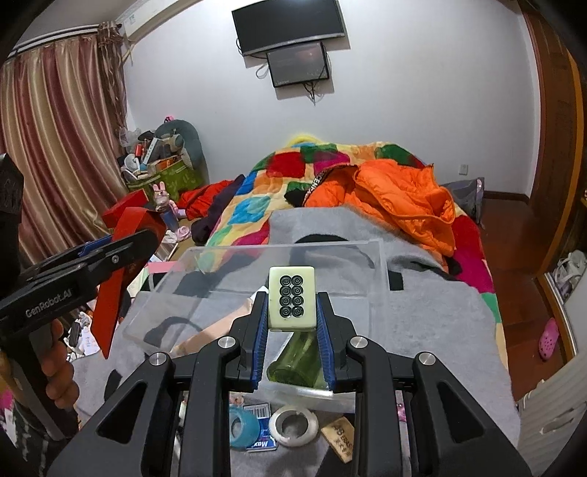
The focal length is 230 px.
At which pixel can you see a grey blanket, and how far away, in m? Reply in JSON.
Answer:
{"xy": [422, 305], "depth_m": 0.225}

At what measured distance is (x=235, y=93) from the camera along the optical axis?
143.6 cm

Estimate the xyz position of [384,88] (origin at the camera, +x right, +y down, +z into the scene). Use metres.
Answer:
(0.671, -1.084, 1.203)

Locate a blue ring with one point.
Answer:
(244,428)

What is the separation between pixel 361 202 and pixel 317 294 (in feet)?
1.309

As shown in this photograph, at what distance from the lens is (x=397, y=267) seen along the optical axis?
0.358m

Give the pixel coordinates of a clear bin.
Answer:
(294, 253)

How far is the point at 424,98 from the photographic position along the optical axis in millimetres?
1158

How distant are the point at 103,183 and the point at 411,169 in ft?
6.753

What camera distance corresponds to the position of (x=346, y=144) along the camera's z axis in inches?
61.12

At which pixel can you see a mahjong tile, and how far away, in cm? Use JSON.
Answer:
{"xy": [292, 295], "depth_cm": 11.6}

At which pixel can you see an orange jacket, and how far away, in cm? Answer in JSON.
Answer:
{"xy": [400, 198], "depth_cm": 42.3}

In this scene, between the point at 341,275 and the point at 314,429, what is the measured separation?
0.173 meters

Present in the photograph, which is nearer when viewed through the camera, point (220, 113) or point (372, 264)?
point (372, 264)

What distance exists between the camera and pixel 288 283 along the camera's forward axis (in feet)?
0.388

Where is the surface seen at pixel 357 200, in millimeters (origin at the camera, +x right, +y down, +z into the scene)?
(151, -96, 479)

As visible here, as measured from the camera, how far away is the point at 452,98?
1.070 meters

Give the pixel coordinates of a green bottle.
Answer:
(297, 361)

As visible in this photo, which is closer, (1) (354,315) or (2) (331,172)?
(1) (354,315)

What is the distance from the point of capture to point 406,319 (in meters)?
0.214

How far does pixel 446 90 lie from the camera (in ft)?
3.431

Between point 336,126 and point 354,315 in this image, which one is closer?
point 354,315

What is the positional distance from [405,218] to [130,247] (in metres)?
0.420
